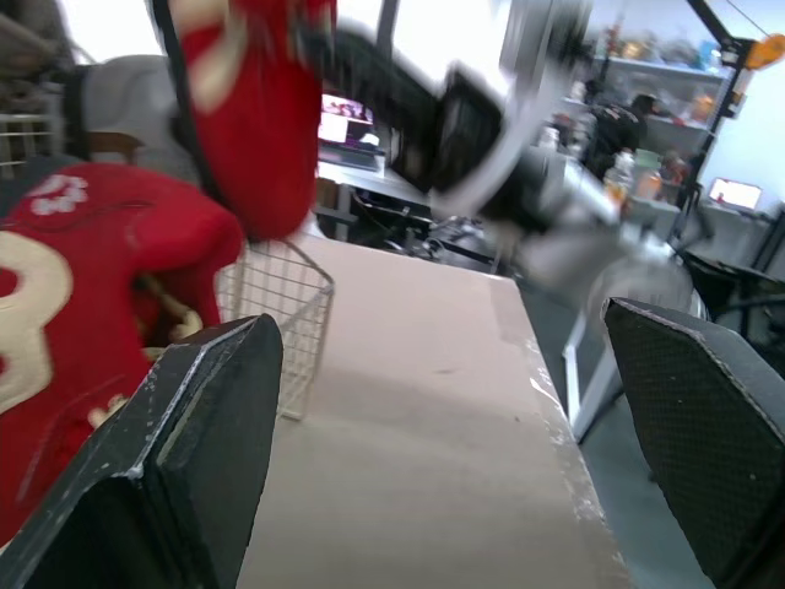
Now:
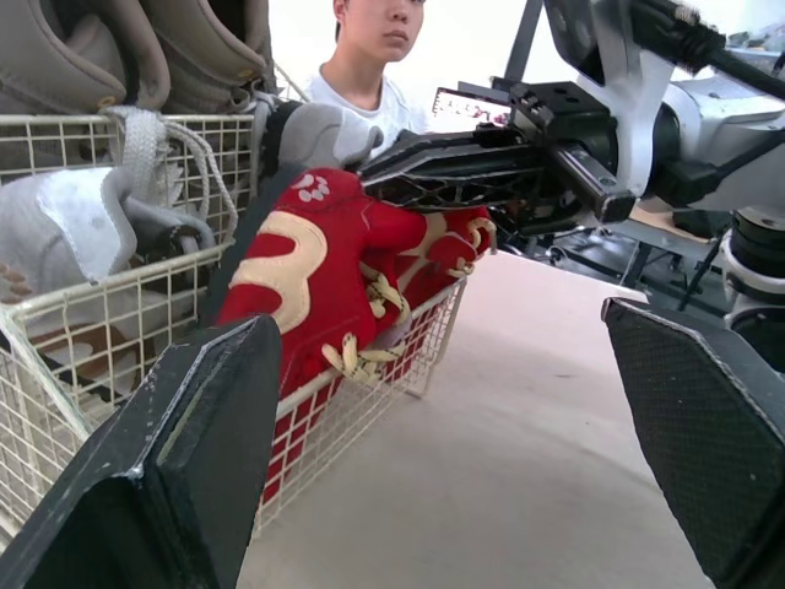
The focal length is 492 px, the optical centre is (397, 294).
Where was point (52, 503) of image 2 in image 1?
on the gripper
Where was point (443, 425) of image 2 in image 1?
[325, 449]
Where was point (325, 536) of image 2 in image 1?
out of view
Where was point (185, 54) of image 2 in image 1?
out of view
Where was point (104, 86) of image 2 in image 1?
out of view
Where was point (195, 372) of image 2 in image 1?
on the gripper
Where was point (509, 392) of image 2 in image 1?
[393, 401]
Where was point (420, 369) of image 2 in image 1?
[294, 391]
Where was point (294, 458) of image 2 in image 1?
hidden
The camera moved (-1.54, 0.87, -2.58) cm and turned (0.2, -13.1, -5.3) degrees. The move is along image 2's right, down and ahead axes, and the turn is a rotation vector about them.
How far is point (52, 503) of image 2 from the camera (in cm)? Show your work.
In image 1: it moves with the camera, so can't triangulate
Depth by eye ≈ 5.4 cm
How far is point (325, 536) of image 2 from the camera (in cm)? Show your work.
In image 1: out of view, so can't triangulate
Depth by eye ≈ 25.2 cm
